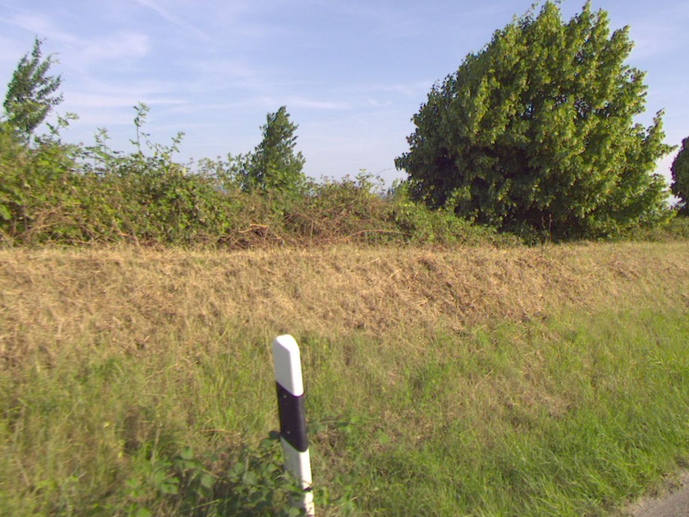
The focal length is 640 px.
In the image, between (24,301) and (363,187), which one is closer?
(24,301)

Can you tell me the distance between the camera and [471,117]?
1233cm

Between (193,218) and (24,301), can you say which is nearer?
(24,301)

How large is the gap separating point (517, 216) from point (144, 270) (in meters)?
10.2

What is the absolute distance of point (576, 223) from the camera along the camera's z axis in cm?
1316

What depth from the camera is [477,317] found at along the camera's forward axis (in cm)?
569

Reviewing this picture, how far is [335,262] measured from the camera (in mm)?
5522

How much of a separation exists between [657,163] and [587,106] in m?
2.06

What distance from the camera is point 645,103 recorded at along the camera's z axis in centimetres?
1311

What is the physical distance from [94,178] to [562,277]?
5337mm

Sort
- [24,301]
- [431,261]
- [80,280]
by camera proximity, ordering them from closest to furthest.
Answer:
[24,301] → [80,280] → [431,261]

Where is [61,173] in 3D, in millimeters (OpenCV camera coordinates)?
(-2802, -813, 6247)

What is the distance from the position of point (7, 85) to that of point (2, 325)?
2431cm

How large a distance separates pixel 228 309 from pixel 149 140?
12.0 feet

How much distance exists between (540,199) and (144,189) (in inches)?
305

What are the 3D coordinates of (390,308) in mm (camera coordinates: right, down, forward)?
(373, 386, 5193)

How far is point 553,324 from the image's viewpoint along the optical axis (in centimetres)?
616

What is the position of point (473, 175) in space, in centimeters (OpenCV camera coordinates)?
(256, -158, 1259)

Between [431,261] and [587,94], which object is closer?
[431,261]

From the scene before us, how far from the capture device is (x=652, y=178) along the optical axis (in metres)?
12.2

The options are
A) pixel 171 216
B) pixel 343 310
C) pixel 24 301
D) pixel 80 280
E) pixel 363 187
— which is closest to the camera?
pixel 24 301

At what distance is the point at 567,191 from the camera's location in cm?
1221

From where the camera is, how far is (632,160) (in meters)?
13.1
